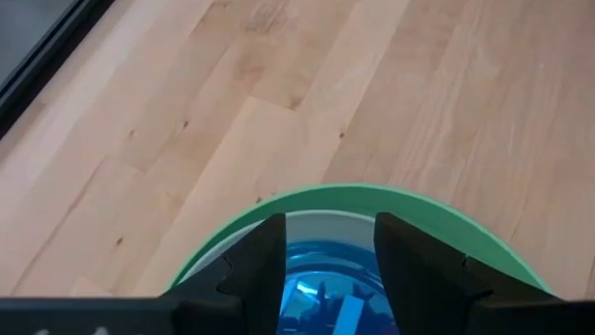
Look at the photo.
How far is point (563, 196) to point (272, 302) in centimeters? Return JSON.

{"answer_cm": 24.9}

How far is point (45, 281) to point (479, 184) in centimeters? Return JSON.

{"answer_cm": 34.7}

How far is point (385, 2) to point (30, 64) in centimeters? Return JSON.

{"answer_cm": 35.5}

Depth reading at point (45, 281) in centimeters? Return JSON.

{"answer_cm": 26.5}

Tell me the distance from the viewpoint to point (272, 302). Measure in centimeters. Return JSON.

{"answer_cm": 8.2}

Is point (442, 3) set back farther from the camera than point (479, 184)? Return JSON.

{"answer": true}

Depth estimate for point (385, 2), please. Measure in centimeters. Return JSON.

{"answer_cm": 32.3}

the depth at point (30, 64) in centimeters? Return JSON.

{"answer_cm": 33.5}

